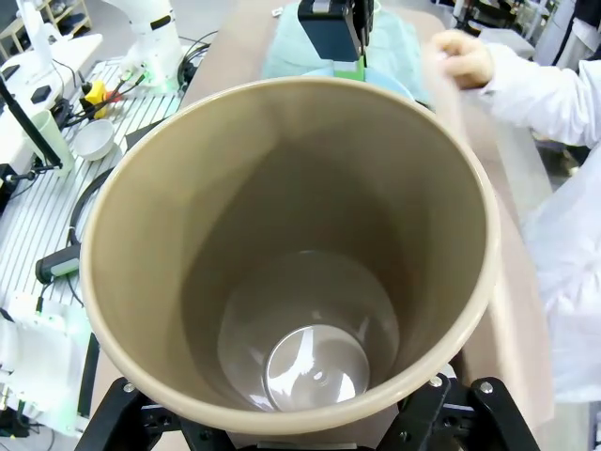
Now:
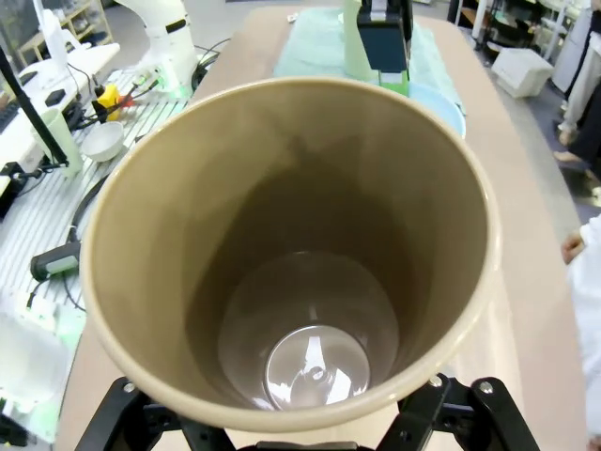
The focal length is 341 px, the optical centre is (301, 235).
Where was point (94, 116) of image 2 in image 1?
[82, 112]
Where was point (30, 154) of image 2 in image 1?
[20, 154]
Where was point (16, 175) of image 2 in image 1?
[8, 177]
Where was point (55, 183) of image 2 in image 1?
[48, 183]
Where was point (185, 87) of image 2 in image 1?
[171, 81]
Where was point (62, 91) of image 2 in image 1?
[47, 87]
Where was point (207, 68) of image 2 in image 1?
[193, 62]
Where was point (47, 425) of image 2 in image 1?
[66, 420]
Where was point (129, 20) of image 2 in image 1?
out of view
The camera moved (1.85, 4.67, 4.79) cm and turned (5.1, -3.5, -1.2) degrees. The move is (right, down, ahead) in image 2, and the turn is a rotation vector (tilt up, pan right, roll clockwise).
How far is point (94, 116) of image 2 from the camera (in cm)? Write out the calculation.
In image 1: (82, 112)
Lens distortion: too large to triangulate
Depth ~ 74.9 cm
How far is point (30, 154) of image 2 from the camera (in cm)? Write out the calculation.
In image 1: (20, 154)
Lens distortion: too large to triangulate
Depth ~ 69.0 cm
